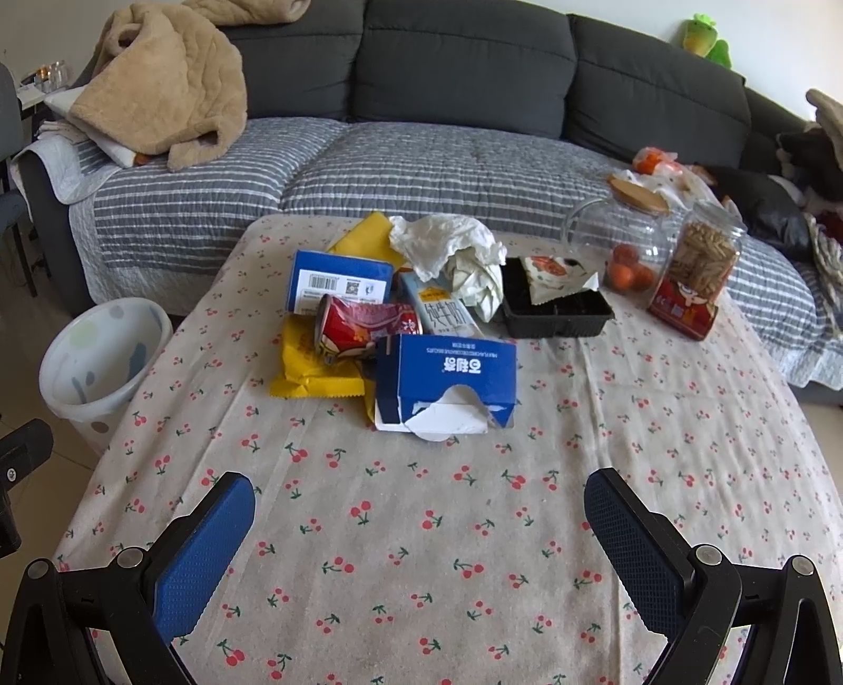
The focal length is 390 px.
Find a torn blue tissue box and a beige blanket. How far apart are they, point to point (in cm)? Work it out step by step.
Torn blue tissue box: pixel (440, 386), depth ≈ 27.1 cm
Beige blanket: pixel (168, 84), depth ≈ 53.2 cm
Difference across the image ≈ 81.1 cm
Depth difference = 53.2 − 27.1 = 26.1 cm
Distance = √(difference across the image² + depth difference²) = √(81.1² + 26.1²) = 85.2 cm
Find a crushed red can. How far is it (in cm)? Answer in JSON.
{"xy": [349, 329], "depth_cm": 29.3}
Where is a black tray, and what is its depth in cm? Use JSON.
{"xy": [580, 315], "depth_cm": 36.2}
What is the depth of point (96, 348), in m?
0.376
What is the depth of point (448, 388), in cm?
27.2
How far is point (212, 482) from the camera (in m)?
0.229
